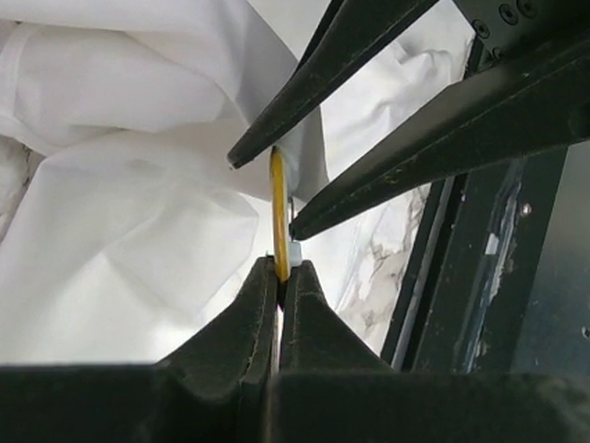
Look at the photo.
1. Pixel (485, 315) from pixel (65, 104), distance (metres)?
About 0.343 m.
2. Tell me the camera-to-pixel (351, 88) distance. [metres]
About 0.292 m.
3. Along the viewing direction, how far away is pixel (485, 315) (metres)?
About 0.411 m.
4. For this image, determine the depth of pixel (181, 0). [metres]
About 0.138 m.
